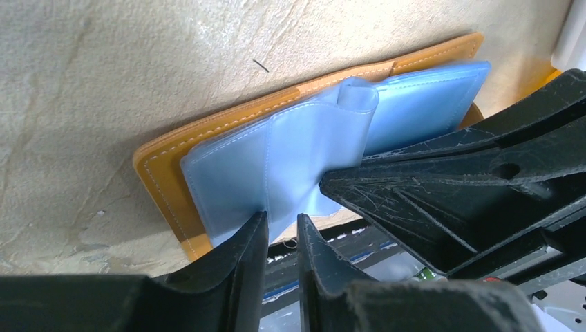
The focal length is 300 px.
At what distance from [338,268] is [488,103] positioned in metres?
0.214

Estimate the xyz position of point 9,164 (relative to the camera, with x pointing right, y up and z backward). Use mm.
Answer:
(-73, 1, -74)

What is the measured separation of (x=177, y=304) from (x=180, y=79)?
63mm

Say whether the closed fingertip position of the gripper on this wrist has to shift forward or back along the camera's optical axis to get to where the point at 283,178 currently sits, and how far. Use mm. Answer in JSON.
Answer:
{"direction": "back", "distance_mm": 18}

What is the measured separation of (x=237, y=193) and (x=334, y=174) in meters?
0.050

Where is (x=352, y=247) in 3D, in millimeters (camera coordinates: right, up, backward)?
(55, -79, -297)

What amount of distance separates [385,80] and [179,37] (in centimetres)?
7.9

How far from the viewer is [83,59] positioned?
0.067 meters

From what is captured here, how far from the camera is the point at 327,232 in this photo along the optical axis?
23.9 centimetres

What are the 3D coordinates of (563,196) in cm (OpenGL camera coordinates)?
(10.4, -1.1, -11.5)

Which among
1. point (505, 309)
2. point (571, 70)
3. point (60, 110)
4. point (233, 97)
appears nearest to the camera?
point (505, 309)

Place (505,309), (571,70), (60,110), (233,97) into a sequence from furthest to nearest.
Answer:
(571,70) → (233,97) → (60,110) → (505,309)

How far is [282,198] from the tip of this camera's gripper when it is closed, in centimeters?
1.3

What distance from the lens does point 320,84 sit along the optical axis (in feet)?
0.356

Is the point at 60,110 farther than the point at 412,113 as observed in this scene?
No

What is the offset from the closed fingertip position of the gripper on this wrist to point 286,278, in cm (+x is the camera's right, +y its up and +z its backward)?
(-0.2, -6.8, -10.2)

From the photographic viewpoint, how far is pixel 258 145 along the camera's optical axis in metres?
0.108

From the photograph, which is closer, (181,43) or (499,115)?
(181,43)

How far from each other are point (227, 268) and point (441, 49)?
0.127 metres

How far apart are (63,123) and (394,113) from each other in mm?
117

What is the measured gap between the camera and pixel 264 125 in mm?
102

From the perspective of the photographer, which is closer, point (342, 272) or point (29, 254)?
point (342, 272)

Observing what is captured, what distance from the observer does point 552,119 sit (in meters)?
0.122

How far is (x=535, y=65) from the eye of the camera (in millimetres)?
222

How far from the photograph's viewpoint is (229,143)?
99 mm

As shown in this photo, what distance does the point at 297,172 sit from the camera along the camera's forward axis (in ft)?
0.438

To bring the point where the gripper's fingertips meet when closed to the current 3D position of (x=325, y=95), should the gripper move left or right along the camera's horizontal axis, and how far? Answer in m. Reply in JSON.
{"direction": "right", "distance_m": 0.018}
